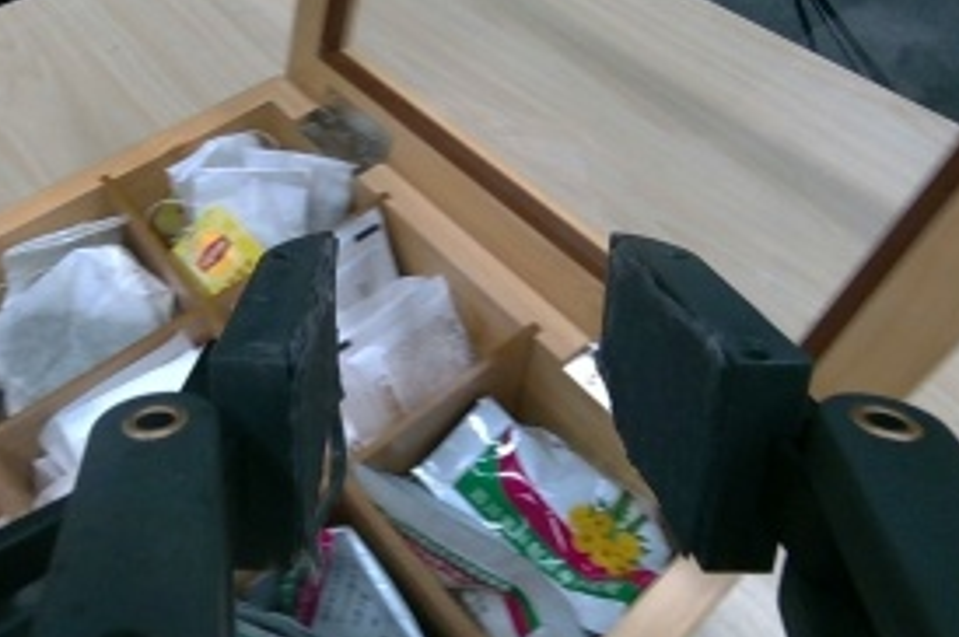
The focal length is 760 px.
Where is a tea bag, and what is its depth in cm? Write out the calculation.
Location: (99, 302)
Edges: (35, 284), (98, 363)
Size in the image = sqrt((98 - 35)^2 + (363 - 284)^2) = 101 px
True size ≈ 3.1 cm
Distance = focal length * true size / size in the image = 760 * 3.1 / 101 = 23.3 cm
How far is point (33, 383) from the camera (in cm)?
21.6
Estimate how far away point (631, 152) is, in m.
0.378
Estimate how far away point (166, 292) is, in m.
0.254
